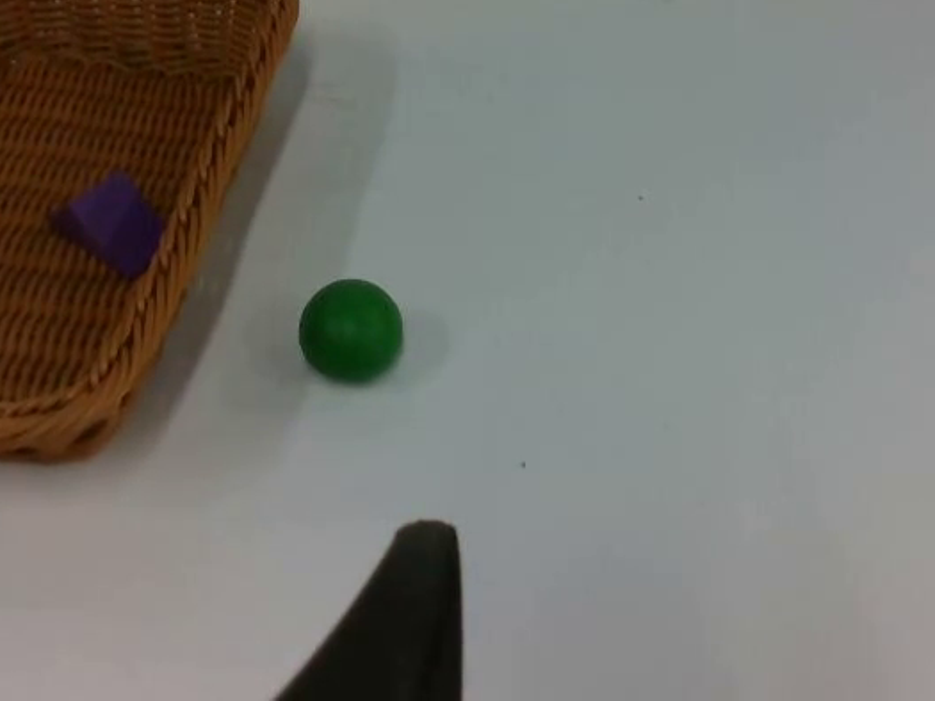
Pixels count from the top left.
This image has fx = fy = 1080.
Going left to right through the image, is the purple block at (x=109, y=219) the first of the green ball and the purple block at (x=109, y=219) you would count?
yes
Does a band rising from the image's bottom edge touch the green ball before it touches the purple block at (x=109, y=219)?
yes
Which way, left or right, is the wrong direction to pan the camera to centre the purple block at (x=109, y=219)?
right
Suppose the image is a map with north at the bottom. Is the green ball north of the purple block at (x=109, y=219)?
yes
